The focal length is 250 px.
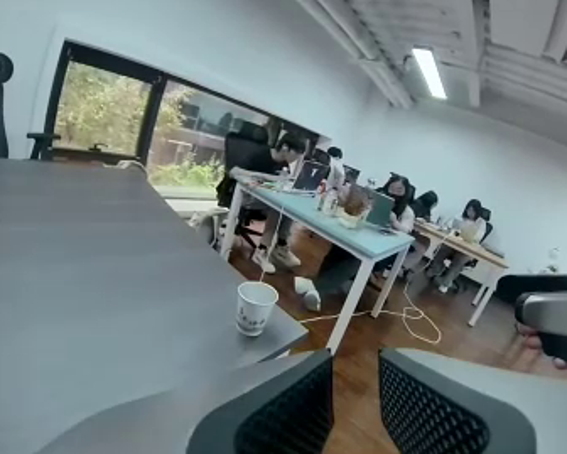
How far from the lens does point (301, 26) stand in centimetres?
257.5

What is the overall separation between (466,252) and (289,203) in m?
1.834

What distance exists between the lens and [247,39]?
2.288 metres

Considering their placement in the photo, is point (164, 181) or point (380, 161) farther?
point (380, 161)

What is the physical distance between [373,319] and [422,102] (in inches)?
156.14

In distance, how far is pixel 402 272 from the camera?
2.959 meters

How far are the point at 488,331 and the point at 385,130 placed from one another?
3713 millimetres

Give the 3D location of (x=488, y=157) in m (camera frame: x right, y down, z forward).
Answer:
(3.191, -1.140, 3.088)

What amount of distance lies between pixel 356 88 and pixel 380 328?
149.91 inches

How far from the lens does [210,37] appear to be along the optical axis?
2.053m

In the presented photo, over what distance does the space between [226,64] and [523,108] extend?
4.355m

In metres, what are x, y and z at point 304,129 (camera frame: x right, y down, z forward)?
(0.269, -1.450, 3.641)

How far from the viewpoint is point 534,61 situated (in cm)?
162.0

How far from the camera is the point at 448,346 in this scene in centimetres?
168.0

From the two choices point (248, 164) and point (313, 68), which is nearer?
point (248, 164)

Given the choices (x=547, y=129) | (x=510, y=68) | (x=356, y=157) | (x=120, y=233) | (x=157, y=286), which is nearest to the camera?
(x=157, y=286)

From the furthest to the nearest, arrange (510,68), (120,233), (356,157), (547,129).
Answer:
(356,157)
(547,129)
(510,68)
(120,233)

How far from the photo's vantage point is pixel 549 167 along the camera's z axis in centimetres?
245.4

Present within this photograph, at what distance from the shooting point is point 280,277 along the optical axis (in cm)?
214.6

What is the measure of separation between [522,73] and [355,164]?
3141 millimetres

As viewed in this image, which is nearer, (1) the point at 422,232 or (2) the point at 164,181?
(1) the point at 422,232

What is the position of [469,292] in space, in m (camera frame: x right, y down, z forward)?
(2.607, 0.989, 2.921)

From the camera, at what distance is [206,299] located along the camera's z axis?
55.3 cm
